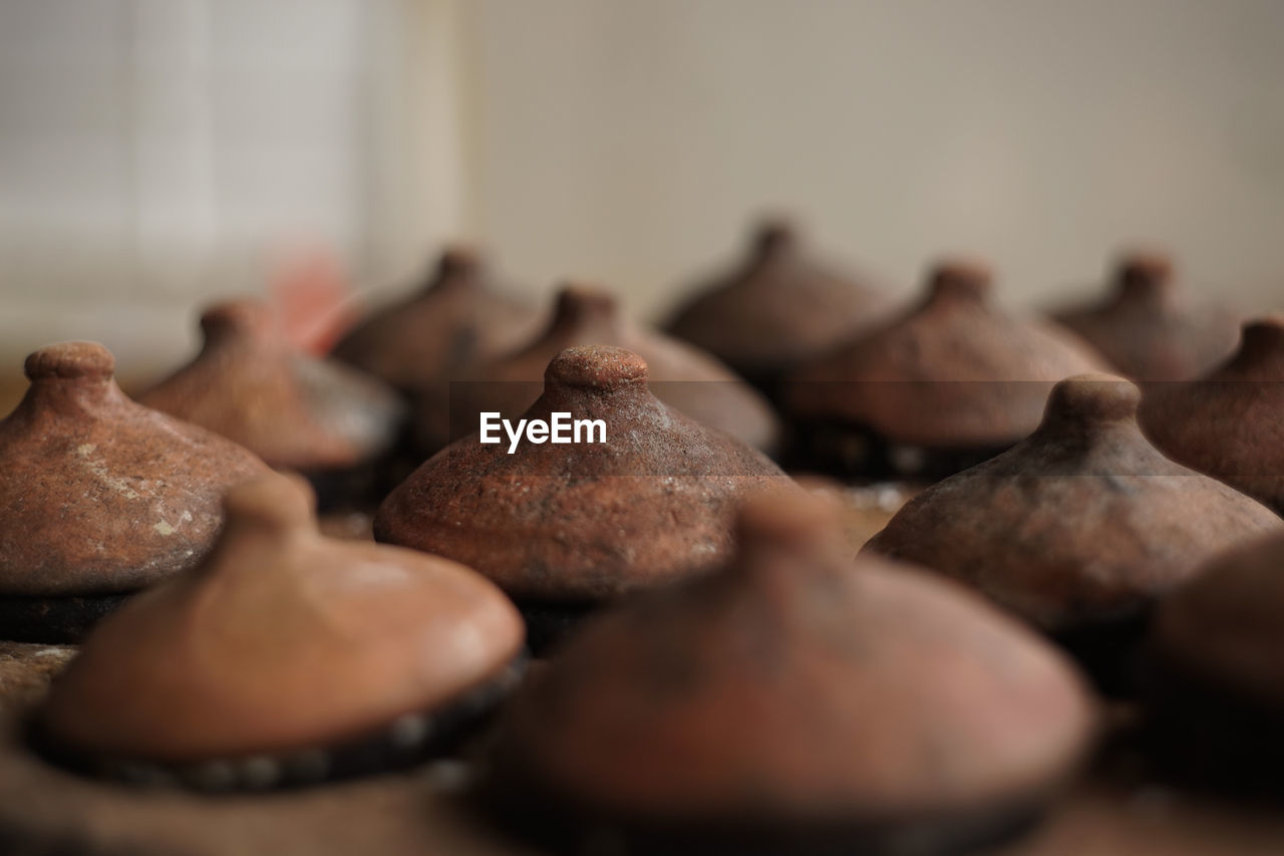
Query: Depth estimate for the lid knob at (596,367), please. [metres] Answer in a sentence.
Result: Relative to the camera, the lid knob at (596,367) sits at a depth of 0.978 m.
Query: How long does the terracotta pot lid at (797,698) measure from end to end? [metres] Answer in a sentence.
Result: From one end to the other, the terracotta pot lid at (797,698) is roughly 0.182 m.
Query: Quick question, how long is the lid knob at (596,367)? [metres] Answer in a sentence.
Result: In real life, the lid knob at (596,367) is about 0.044 m long.
